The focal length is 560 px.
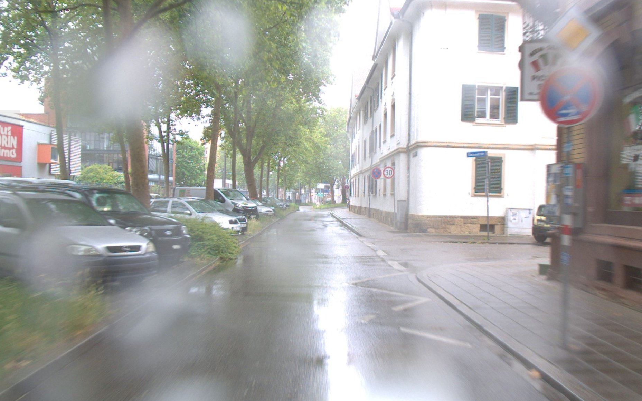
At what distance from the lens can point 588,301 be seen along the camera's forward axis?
8.11 meters

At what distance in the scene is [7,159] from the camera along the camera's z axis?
4882 cm

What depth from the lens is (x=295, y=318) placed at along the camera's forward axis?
281 inches

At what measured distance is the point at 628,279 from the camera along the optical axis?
7813 mm

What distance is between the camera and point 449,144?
24.1 meters

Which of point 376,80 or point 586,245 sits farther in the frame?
point 376,80

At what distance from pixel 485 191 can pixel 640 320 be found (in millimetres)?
17911

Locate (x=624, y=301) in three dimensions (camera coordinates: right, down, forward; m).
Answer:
(4.25, 1.35, 7.78)

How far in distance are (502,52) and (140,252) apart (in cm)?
575

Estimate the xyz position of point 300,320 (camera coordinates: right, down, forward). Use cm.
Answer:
(-26, 144, 707)

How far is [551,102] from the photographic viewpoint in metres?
5.75

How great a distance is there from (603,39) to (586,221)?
160 inches

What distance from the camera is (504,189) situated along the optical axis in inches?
963

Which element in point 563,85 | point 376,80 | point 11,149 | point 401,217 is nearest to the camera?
point 563,85

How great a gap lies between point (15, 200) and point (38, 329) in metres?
4.30

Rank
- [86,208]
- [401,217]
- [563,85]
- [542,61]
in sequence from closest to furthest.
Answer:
[563,85]
[542,61]
[86,208]
[401,217]

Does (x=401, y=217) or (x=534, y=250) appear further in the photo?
(x=401, y=217)

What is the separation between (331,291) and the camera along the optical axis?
30.1 ft

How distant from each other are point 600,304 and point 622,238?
0.96 meters

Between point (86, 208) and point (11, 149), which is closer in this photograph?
point (86, 208)

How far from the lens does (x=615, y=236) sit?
26.7ft

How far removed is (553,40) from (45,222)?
24.2 ft

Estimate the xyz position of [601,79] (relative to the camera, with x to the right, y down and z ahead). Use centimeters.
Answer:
(279, -115, 552)
